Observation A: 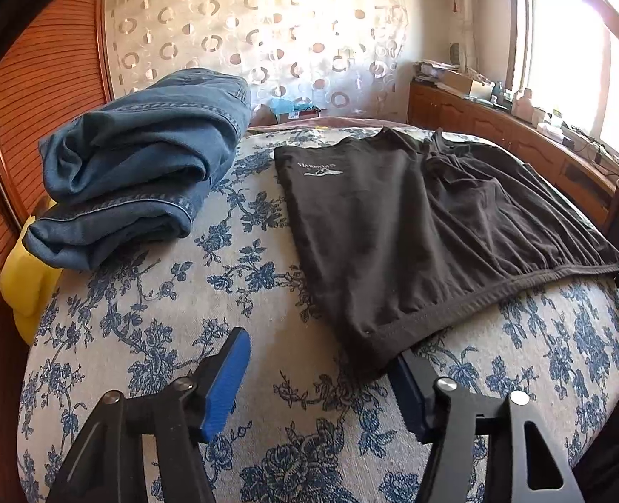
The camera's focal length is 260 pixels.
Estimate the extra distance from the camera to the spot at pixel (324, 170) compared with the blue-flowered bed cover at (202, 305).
Estimated 10.3 centimetres.

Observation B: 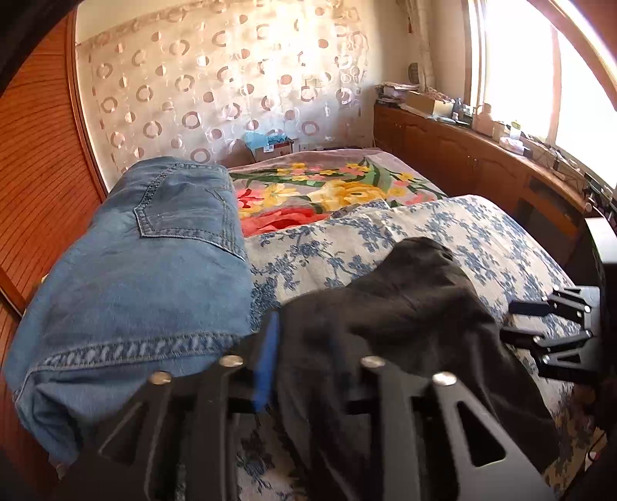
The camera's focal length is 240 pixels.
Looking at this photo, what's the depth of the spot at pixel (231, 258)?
16.3 centimetres or so.

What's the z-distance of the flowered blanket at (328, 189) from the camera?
Roughly 99.7 centimetres.

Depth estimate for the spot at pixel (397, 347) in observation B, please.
Approximately 17.8 centimetres.

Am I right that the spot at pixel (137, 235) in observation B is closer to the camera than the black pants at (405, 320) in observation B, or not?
yep

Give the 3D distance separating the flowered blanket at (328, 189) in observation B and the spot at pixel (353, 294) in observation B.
I get 84.6 centimetres.

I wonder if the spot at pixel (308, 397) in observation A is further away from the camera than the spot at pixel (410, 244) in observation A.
nope

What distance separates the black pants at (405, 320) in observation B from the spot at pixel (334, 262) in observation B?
Best guess: 11.2 centimetres.

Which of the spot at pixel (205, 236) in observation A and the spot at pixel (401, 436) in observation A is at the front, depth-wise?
I'd say the spot at pixel (401, 436) in observation A.

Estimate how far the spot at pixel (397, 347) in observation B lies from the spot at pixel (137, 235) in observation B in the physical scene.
Best guess: 22.4 centimetres.

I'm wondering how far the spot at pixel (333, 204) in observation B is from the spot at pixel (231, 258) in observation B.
Somewhere around 76.6 centimetres.

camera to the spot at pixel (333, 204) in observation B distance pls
It's about 88.0 centimetres away.

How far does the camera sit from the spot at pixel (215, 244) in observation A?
About 19.0 centimetres.

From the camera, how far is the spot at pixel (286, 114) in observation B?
167.5 centimetres.

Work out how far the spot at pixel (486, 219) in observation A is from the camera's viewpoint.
I'd estimate 19.4 centimetres.

